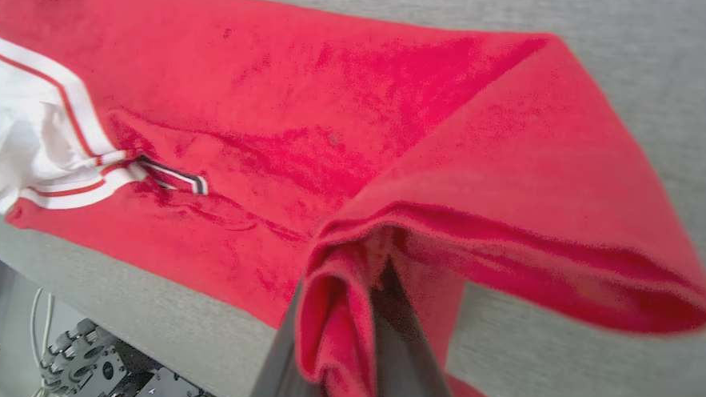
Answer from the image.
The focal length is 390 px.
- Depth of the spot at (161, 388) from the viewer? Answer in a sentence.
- The distance between the lens and the spot at (161, 388) is 515 millimeters.
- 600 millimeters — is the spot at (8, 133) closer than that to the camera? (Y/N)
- Y
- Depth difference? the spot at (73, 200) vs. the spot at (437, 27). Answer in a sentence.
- From the viewpoint, the spot at (73, 200) is farther than the spot at (437, 27) by approximately 76 millimeters.
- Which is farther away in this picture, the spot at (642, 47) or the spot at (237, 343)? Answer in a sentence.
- Of the spot at (642, 47) and the spot at (237, 343), the one with the larger depth is the spot at (237, 343).
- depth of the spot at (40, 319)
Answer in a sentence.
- The range from the camera to the spot at (40, 319) is 918 millimeters.
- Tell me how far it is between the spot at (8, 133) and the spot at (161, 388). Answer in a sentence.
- Measured in 3D, the distance from the spot at (8, 133) to the spot at (161, 388) is 409 millimeters.
